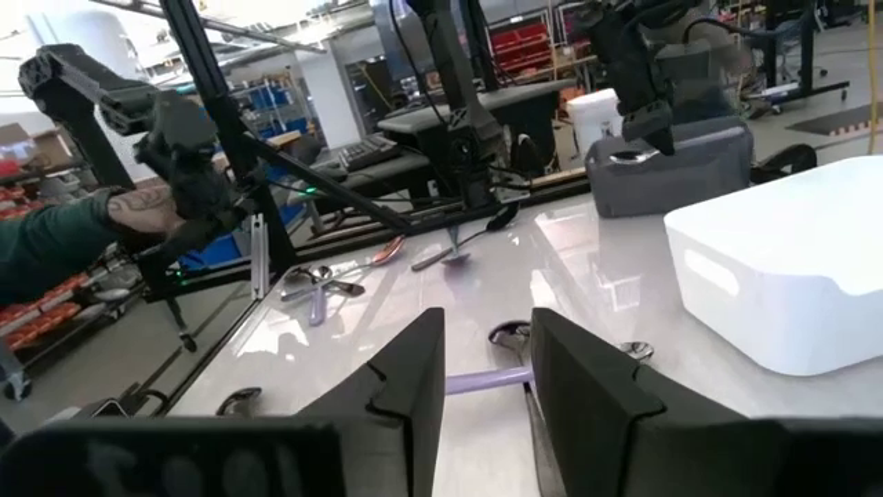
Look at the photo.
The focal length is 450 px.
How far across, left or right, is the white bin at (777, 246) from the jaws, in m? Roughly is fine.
0.27 meters to the right
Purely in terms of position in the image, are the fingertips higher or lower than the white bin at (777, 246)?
lower
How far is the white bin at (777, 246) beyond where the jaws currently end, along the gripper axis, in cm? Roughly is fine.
~27 centimeters
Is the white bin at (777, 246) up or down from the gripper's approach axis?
down
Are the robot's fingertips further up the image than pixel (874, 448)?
yes
